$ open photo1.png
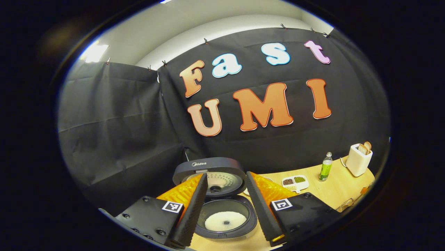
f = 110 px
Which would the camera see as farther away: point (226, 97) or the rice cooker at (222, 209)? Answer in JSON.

{"estimate": "point (226, 97)"}

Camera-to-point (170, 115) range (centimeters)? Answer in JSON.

{"estimate_cm": 103.9}

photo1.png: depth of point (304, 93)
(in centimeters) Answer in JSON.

{"estimate_cm": 55.1}

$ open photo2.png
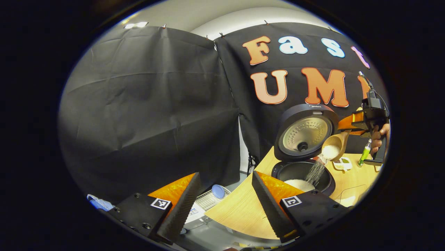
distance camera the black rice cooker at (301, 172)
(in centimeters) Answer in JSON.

{"estimate_cm": 35.0}

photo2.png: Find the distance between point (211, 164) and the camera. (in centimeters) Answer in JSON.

{"estimate_cm": 90.3}

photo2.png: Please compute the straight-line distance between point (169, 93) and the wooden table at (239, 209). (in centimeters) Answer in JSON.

{"estimate_cm": 73.3}

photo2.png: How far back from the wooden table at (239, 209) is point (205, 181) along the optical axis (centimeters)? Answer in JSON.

{"estimate_cm": 59.3}

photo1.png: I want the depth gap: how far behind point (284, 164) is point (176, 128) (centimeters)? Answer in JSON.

{"estimate_cm": 33.9}

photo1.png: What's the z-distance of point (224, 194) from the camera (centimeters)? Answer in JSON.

{"estimate_cm": 37.0}

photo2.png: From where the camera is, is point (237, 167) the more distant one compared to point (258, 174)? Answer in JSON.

{"estimate": true}

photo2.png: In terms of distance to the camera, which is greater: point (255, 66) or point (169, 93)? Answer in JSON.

{"estimate": "point (255, 66)"}

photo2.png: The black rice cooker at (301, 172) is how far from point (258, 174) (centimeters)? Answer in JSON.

{"estimate_cm": 40.1}

